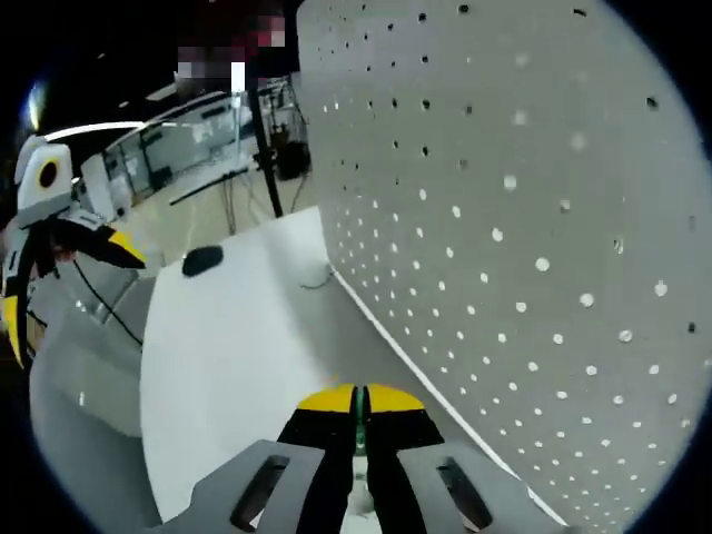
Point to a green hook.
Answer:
[361,428]

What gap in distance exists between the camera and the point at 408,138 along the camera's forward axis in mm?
116

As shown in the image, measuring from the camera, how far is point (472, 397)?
154 millimetres

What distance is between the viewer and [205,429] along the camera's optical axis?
0.175 m

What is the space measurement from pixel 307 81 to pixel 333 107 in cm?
6.9

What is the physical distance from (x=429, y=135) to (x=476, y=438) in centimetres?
24.6

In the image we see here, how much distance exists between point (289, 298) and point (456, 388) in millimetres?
246

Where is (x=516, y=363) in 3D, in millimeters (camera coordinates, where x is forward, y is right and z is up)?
(105, 88, -50)

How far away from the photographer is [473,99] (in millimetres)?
70

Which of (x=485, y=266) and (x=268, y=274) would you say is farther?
(x=268, y=274)

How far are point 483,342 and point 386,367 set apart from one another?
5.31 inches

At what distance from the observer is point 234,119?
12.408 ft

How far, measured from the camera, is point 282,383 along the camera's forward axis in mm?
228

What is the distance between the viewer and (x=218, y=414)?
193 millimetres

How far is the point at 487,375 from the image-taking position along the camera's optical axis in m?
0.131

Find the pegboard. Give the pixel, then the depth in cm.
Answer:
(535, 221), 7.3 cm

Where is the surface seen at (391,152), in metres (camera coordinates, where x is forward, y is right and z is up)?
(0.136, 0.019, 0.078)

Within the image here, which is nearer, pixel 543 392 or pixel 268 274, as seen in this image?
pixel 543 392

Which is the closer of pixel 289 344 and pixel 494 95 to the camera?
pixel 494 95
